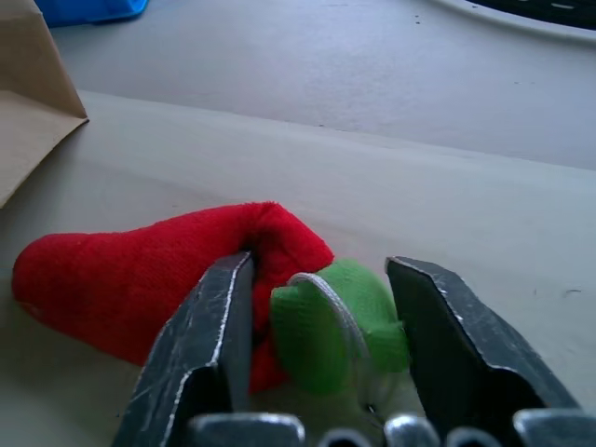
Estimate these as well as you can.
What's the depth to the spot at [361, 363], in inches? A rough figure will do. I'd say 3 in.
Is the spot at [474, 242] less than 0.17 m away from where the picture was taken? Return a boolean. True
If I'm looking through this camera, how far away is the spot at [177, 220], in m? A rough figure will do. About 0.12 m from the camera.
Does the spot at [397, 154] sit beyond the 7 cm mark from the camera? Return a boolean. True
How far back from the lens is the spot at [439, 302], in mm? About 70 mm from the camera.
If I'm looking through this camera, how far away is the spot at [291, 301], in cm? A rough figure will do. I'd estimate 9 cm.
